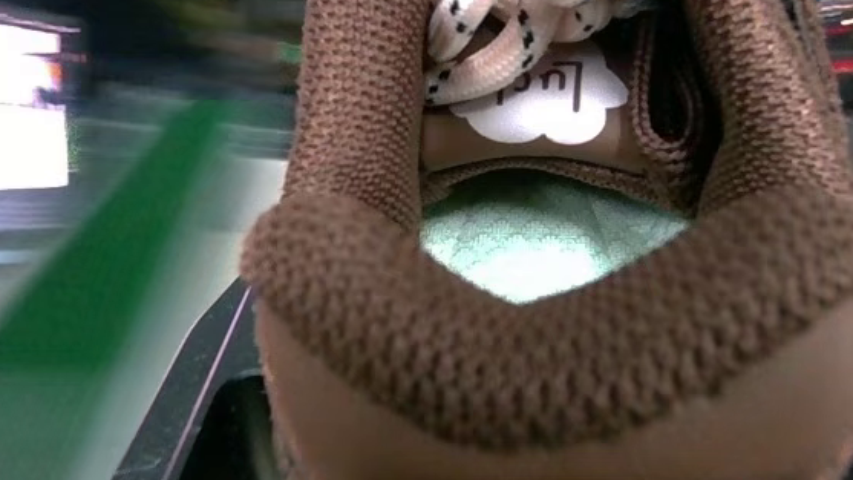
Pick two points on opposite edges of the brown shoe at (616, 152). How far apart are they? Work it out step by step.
Actual span ~ 5.5 cm
Opposite edges: (292, 155), (846, 150)
Apparent span = sqrt((846 - 292)**2 + (155 - 150)**2) = 554 px
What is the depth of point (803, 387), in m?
0.05
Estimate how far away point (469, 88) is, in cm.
7.6
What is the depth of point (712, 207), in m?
0.06
